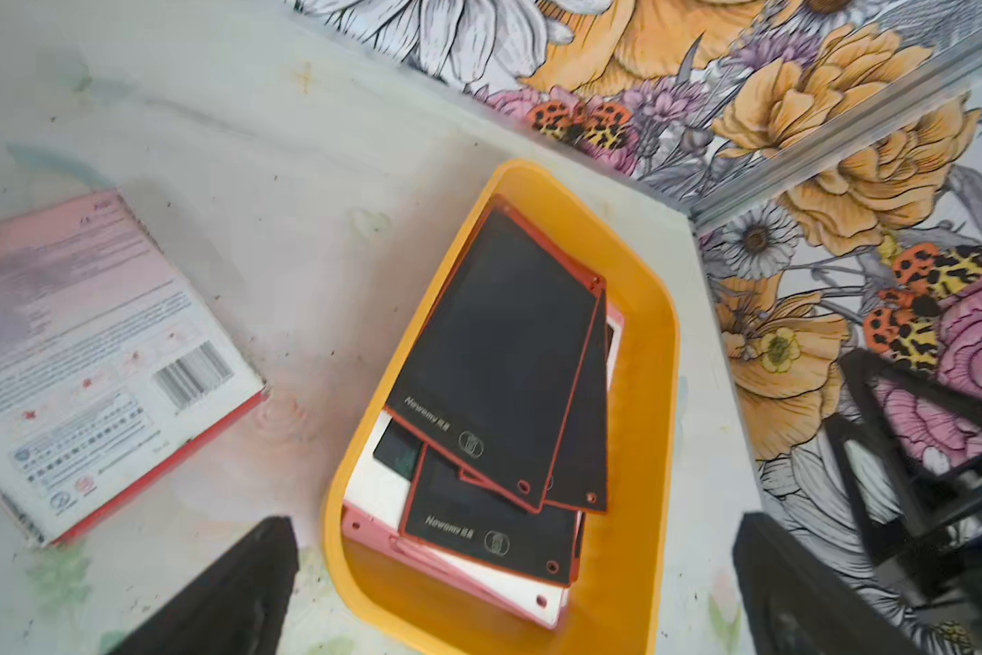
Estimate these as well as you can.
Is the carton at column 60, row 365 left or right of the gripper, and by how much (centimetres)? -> 21.3 cm left
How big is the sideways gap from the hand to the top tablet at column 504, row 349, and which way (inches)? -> 0.6 in left
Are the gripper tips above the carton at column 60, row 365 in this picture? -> no
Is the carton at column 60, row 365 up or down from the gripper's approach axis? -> down
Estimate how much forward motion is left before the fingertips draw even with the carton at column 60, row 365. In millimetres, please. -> 110 mm
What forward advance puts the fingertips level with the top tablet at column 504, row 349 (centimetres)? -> 26.3 cm
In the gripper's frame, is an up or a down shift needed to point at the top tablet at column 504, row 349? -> down
